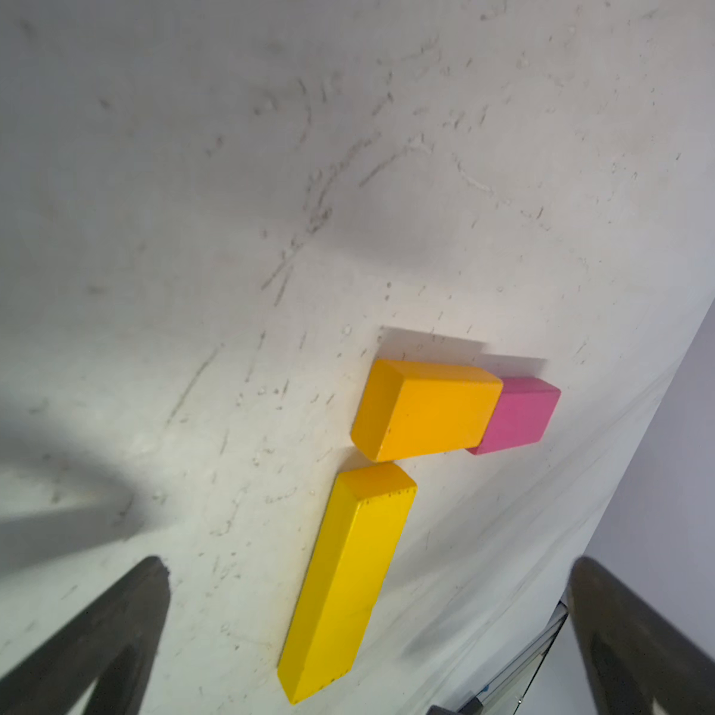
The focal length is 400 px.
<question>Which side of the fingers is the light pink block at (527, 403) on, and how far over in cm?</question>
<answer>My estimate is 7.0 cm right.</answer>
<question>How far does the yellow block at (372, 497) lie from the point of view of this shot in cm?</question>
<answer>Roughly 13.5 cm.</answer>
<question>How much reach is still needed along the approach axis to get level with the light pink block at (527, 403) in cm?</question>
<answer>Around 9.1 cm to go.</answer>
